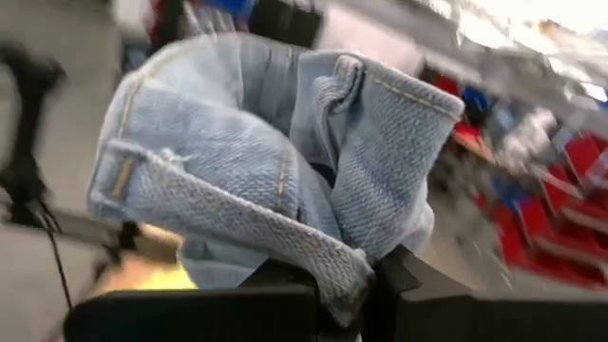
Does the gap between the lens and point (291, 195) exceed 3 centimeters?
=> yep
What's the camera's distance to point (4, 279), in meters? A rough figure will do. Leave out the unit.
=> 1.32
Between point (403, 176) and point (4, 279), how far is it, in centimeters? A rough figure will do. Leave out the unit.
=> 187
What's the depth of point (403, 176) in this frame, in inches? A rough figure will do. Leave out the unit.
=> 3
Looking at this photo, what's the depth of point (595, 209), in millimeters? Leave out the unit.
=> 2513
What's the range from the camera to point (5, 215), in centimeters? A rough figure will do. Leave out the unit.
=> 72
